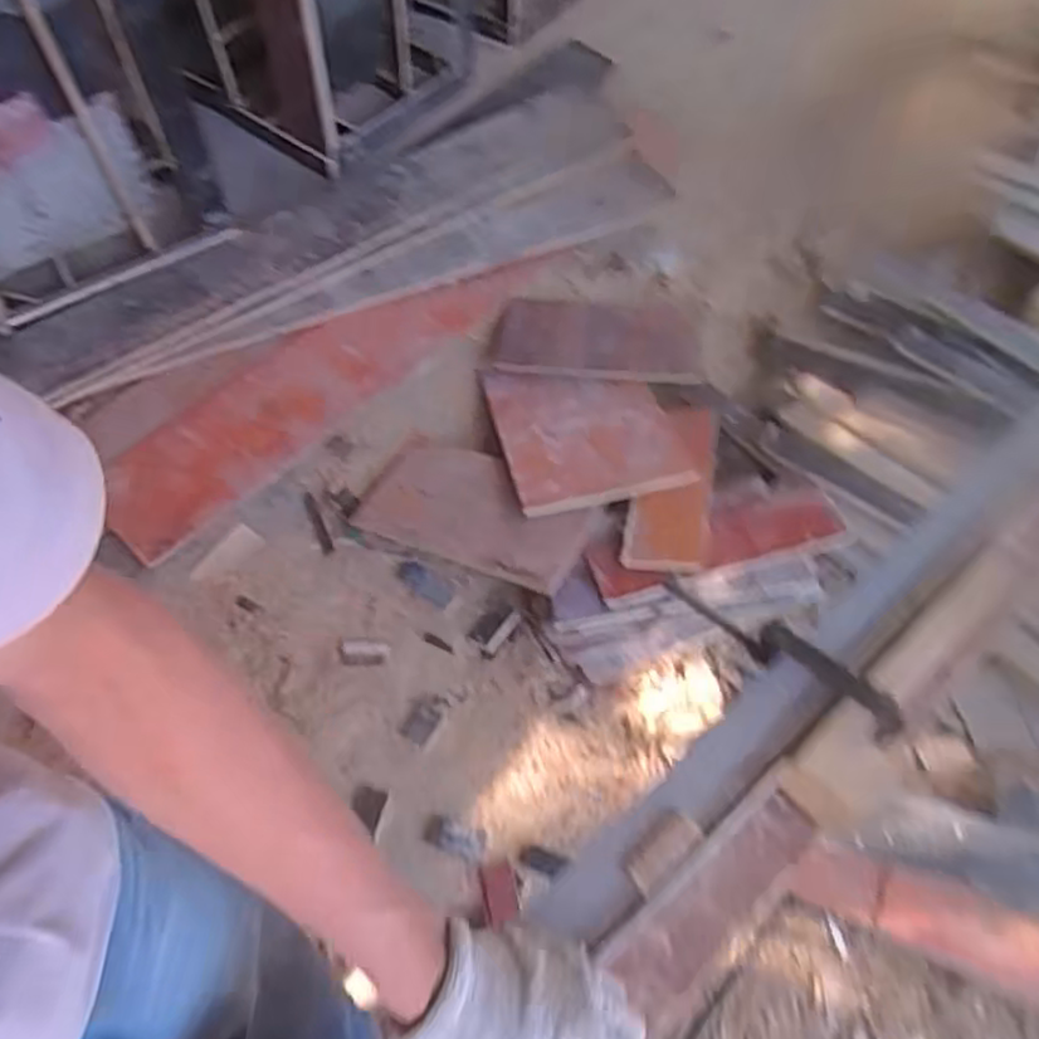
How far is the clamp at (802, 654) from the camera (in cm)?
67.8
